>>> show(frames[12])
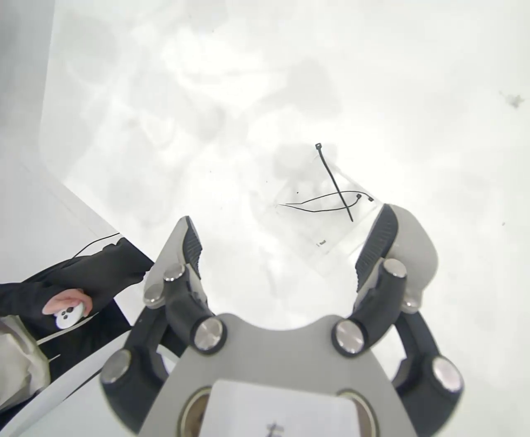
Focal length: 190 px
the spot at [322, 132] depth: 0.193 m
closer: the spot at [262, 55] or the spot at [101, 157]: The spot at [262, 55]
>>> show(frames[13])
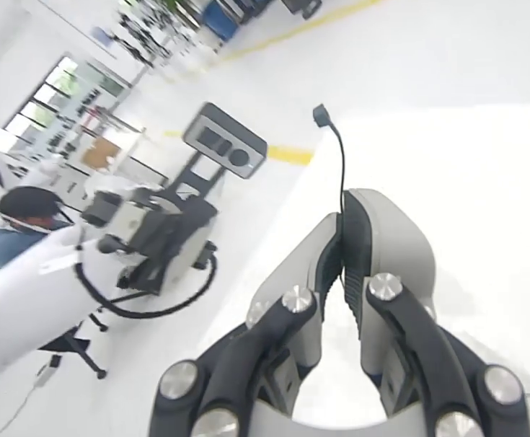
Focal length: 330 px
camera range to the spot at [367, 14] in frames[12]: 0.164 m
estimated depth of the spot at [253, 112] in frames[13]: 3.119 m
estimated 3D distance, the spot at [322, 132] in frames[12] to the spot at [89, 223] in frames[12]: 1.835 m
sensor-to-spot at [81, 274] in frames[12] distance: 0.599 m
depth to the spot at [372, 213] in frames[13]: 0.104 m
